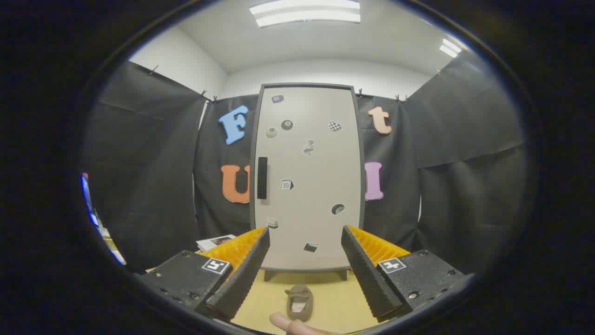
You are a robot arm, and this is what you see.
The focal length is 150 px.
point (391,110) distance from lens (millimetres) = 1083
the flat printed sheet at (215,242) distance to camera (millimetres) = 622
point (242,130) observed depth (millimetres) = 1118
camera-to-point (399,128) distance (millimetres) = 1038
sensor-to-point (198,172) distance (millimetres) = 1011
